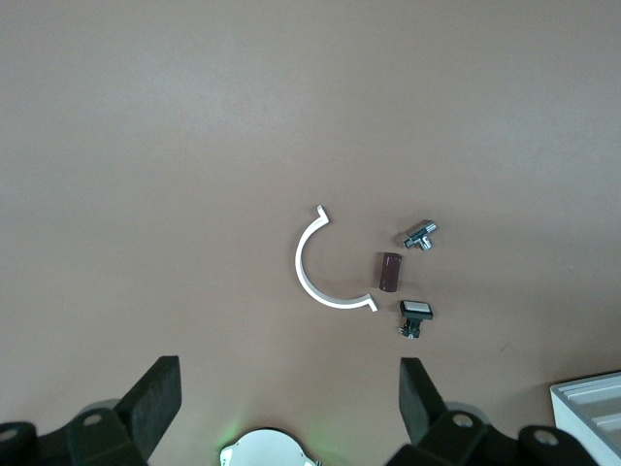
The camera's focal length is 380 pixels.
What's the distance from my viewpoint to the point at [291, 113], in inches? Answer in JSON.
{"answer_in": 23.3}
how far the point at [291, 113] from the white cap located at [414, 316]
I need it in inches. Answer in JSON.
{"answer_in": 15.2}
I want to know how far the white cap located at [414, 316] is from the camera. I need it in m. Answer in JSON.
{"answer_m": 0.623}
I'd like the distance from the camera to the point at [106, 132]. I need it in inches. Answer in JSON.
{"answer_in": 24.1}
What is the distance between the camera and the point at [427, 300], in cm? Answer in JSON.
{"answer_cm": 65.1}
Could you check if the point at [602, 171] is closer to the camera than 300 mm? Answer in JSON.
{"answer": false}
